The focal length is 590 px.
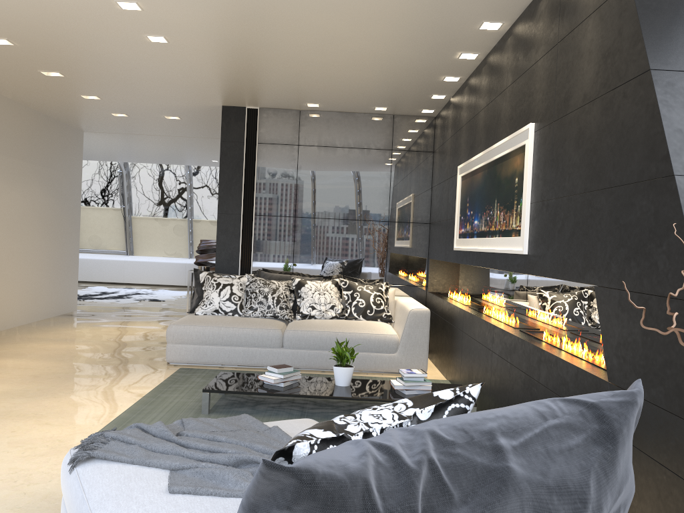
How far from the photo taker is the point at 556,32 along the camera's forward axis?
131 inches

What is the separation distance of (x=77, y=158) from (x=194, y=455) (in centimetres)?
845

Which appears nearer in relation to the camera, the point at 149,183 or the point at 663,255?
the point at 663,255

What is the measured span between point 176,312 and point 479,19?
7461 millimetres

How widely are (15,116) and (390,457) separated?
316 inches

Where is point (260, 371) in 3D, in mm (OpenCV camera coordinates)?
(-790, 1121, 5765)

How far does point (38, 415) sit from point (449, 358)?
11.7 ft

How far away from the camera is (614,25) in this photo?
2622mm

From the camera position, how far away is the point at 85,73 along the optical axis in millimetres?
6046

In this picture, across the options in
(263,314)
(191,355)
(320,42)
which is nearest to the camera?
(320,42)

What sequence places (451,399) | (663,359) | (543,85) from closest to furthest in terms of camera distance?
(451,399) → (663,359) → (543,85)

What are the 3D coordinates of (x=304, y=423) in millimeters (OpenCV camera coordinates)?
(-177, 786, 2782)

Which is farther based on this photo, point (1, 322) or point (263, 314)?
point (1, 322)

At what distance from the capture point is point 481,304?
588 cm

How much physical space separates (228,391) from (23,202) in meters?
5.17

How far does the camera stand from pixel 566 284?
155 inches

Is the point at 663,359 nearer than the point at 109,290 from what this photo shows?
Yes

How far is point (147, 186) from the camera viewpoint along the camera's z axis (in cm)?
1479

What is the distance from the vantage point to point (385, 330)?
600 centimetres

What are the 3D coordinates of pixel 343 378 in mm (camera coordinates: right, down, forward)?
(8, 942, 4576)

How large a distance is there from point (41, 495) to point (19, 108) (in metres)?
6.24

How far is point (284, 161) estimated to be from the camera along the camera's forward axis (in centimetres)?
723

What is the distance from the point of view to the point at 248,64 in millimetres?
5454
